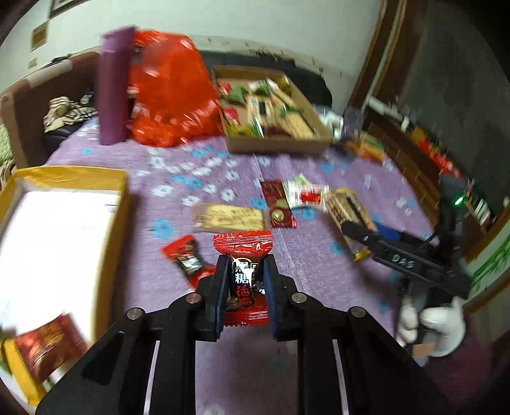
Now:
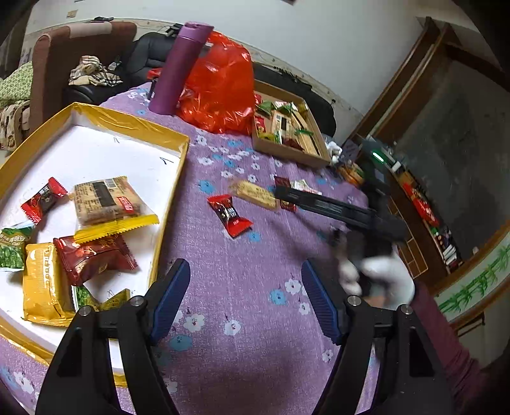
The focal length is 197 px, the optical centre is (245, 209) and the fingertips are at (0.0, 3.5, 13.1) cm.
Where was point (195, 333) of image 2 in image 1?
out of view
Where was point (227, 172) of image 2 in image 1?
[191, 197]
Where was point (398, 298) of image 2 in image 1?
[446, 344]
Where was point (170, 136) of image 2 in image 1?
[107, 176]
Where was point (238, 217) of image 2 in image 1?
[206, 268]
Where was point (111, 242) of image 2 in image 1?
[56, 337]
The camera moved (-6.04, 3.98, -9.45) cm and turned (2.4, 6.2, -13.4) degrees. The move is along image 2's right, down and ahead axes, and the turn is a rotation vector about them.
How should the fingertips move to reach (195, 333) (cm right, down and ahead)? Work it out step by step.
In image 1: out of view, so can't triangulate
Estimated depth: about 15.6 cm
Right of the camera: about -4.7 cm
Down from the camera: about 11.7 cm
Offset = (right, down, depth) - fingertips = (-4.7, 11.7, 15.6) - (0.0, 3.5, 13.1) = (-4.7, 8.2, 2.5) cm
Between the fingers? no
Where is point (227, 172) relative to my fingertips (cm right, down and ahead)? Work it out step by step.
In image 1: (191, 197)
Lens distortion: small
With the camera's turn undone = (191, 197) rotated by (-2.4, -6.2, 13.4) degrees = (171, 190)
Shift in x = 171 - 227 = -56 px
Pixels from centre = 171 - 245 = -74 px
Depth = (focal length * move right - pixels from centre * move ahead) / shift = (197 * (-6.04) - (-74) * (-9.45)) / (-56) = (-1189.88 - 699.3) / (-56) = -1889.18 / (-56) = 33.7 cm
Right of the camera: about -3.2 cm
Down from the camera: about -6.5 cm
Offset = (right, down, depth) - fingertips = (-3.2, -6.5, 33.7) - (0.0, 3.5, 13.1) = (-3.2, -10.0, 20.6) cm
Between the fingers? no
